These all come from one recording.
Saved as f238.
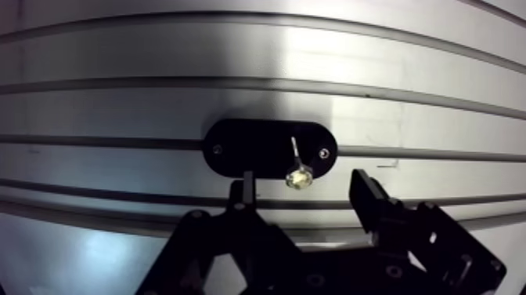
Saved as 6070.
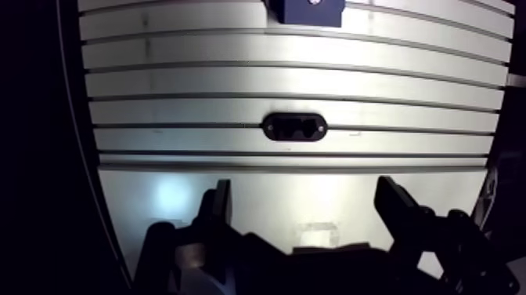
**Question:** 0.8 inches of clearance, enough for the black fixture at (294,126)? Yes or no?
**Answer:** no

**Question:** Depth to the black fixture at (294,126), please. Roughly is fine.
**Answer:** 19 inches

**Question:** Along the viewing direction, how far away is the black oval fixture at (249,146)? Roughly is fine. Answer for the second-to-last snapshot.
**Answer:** 9 inches

